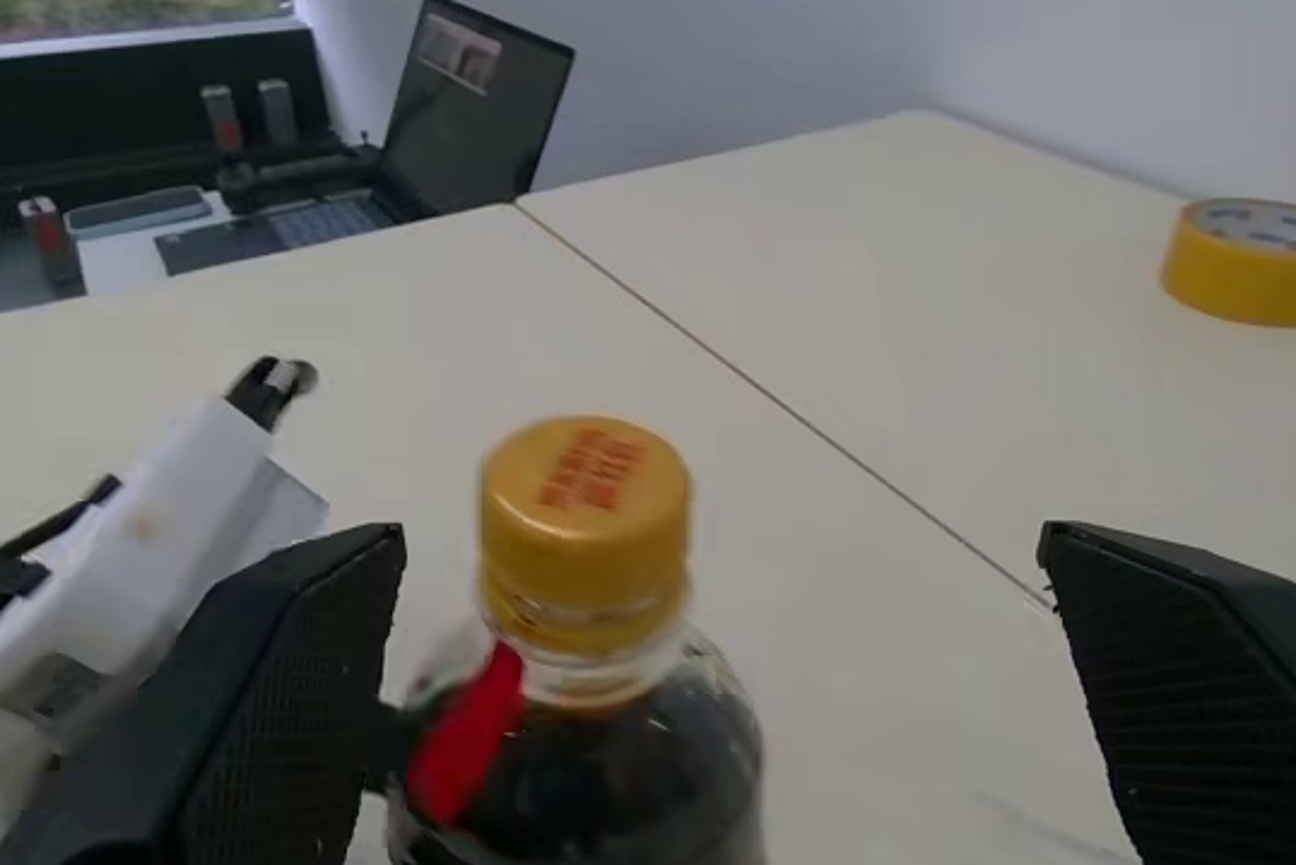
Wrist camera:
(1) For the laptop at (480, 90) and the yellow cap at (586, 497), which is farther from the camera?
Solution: laptop
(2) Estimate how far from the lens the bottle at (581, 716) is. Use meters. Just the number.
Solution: 0.143
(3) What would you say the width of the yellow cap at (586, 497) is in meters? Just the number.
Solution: 0.028
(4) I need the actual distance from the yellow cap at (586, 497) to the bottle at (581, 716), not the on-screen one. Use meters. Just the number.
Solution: 0.038
